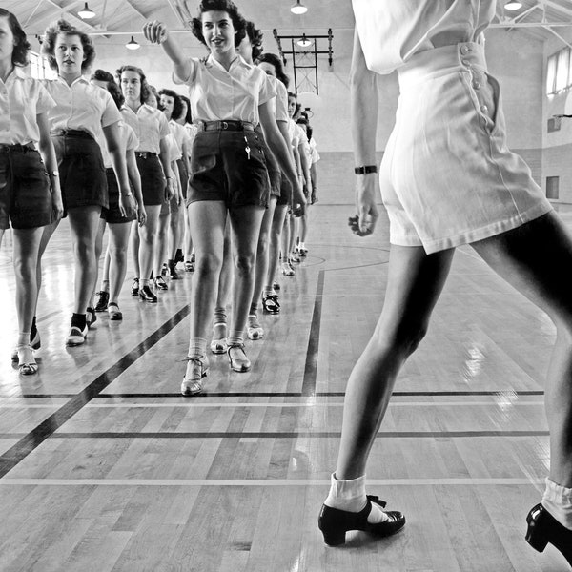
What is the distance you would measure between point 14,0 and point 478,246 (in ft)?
61.7

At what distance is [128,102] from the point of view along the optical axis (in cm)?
570

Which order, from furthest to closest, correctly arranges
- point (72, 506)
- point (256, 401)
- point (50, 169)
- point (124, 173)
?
point (124, 173)
point (50, 169)
point (256, 401)
point (72, 506)

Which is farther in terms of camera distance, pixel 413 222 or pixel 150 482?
pixel 150 482

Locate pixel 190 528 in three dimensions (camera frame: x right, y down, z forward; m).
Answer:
(-0.23, 0.59, 1.77)

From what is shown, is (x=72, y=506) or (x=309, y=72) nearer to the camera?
(x=72, y=506)

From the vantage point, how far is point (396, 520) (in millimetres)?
1741

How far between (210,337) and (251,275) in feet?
2.87

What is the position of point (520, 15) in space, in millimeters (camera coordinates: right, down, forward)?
(6308, -7254, 19391)

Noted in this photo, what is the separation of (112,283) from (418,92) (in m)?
3.78

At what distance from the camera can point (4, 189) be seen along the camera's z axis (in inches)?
129

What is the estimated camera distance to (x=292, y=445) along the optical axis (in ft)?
7.71

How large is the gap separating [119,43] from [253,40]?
835 inches

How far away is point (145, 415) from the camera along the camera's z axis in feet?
8.87

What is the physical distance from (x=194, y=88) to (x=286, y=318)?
6.21 ft

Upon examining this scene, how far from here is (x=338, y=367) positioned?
338cm

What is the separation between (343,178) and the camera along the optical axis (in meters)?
23.9

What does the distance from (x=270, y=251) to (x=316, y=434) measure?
257cm

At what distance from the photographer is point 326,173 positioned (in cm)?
2388

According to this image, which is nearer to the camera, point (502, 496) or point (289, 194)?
point (502, 496)

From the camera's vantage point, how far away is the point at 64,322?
4.66 m

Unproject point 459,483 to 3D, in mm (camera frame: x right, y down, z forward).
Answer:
(484, 550, 2008)

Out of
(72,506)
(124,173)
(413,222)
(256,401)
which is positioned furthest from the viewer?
(124,173)
